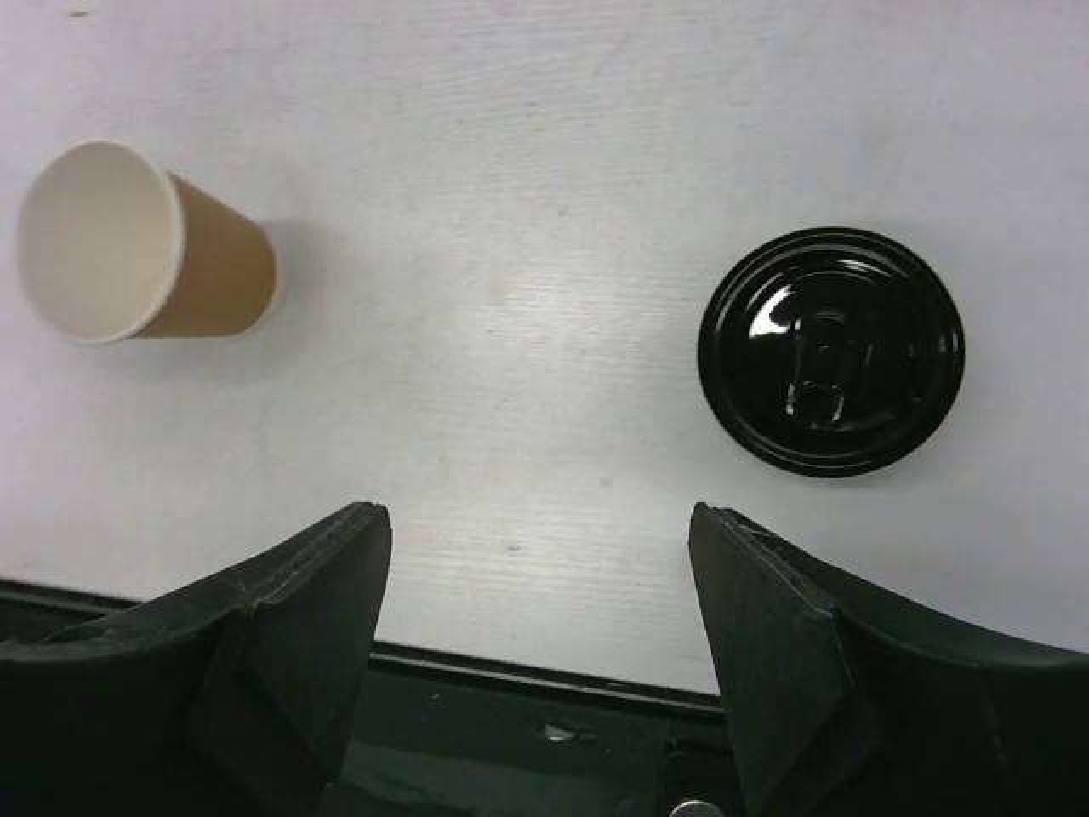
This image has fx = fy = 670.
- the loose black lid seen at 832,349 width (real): 3.7 inches
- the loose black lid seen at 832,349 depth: 10.3 inches
